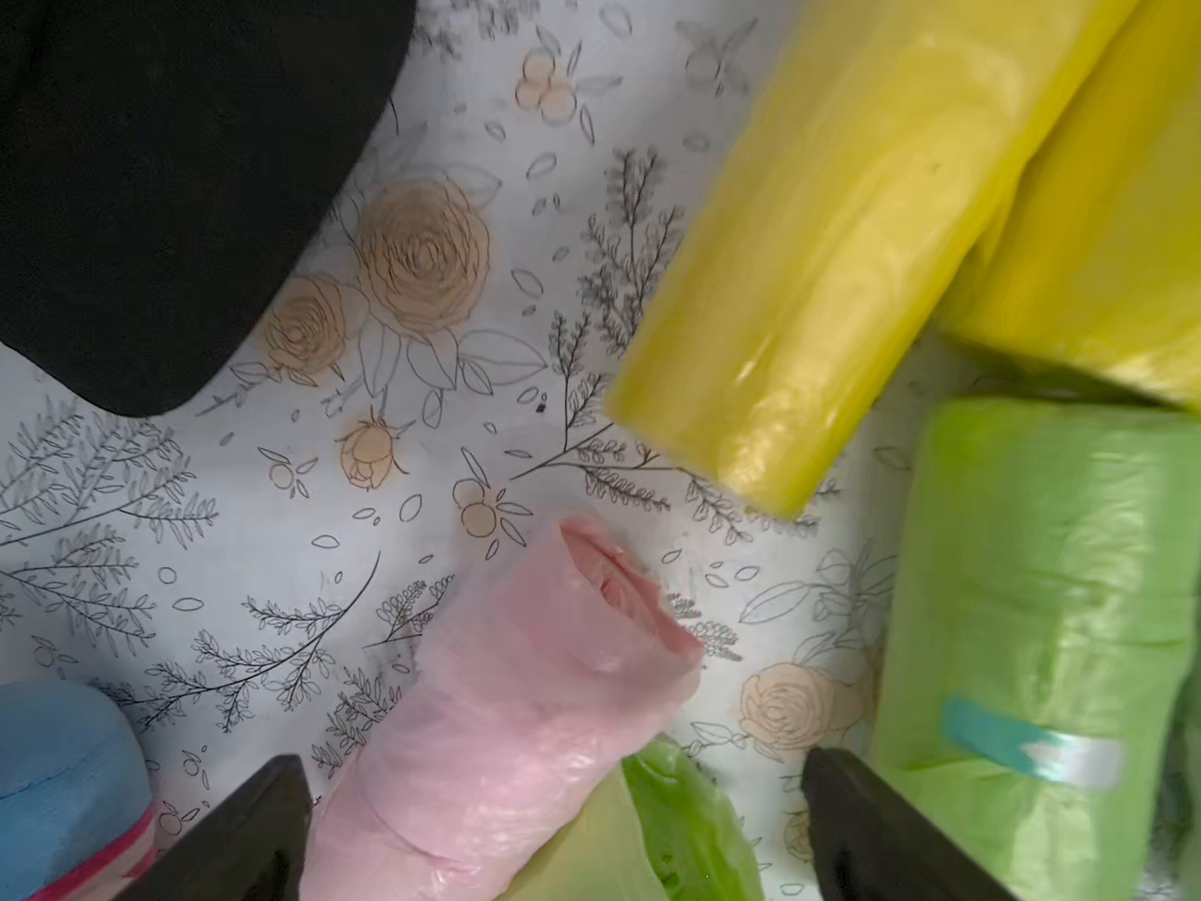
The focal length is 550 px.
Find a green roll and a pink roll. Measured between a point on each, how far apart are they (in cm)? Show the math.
Green roll: at (1061, 497), depth ~ 10.4 cm
Pink roll: at (560, 665), depth ~ 11.8 cm
Difference in the image plane ~ 10.0 cm
Depth difference = 11.8 - 10.4 = 1.4 cm
Total distance = sqrt(difference in the image plane**2 + depth difference**2) = sqrt(10.0**2 + 1.4**2) = 10.1 cm
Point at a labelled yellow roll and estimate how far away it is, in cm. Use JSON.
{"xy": [930, 72], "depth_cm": 9.4}
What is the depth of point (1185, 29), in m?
0.096
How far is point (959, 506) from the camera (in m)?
0.116
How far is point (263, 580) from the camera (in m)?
0.181
